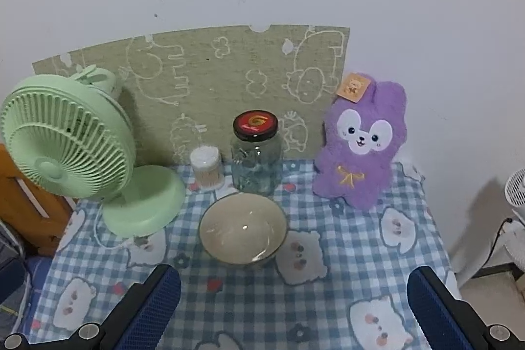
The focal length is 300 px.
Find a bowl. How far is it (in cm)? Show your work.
Position in the image: (242, 228)
Endpoints: (198, 228), (287, 228)
Apparent size = 287 − 198 = 89 px
Real size ≈ 12.8 cm
Distance from the camera = focal length × real size / apparent size = 300 × 12.8 / 89 = 43.1 cm
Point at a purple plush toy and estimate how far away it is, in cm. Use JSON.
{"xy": [364, 133], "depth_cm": 46.3}
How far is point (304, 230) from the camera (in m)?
0.498
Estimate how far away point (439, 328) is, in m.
0.085
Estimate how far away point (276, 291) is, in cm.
42.3
